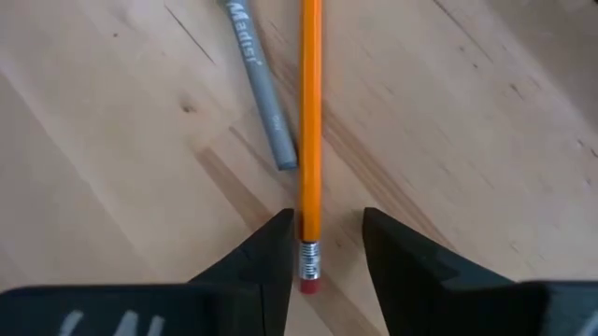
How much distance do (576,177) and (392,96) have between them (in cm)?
6.8

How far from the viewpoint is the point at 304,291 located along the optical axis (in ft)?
0.359

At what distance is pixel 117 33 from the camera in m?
0.120

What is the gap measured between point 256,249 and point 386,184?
0.057 metres

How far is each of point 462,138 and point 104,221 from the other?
14.3 centimetres

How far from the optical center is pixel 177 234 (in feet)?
0.394

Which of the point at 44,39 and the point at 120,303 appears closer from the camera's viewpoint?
the point at 120,303

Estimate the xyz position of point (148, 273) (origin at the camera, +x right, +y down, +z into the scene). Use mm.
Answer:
(-64, 43, 122)

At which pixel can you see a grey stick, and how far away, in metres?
(261, 97), 0.109 metres

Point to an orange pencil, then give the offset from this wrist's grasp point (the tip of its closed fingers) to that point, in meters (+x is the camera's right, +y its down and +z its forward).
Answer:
(309, 120), offset (-0.009, -0.035, -0.005)

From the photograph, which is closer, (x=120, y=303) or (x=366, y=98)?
(x=120, y=303)

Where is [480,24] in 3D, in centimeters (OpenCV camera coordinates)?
(6.1, -5.0, 10.4)

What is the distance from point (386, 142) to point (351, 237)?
0.122 ft

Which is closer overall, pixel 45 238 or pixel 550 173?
pixel 550 173

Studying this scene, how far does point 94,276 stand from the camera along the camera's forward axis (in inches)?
4.93

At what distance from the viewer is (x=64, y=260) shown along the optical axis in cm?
12.7

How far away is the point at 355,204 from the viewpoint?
0.112m

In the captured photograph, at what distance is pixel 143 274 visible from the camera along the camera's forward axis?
0.123 meters

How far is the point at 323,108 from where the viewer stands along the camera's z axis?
0.111m
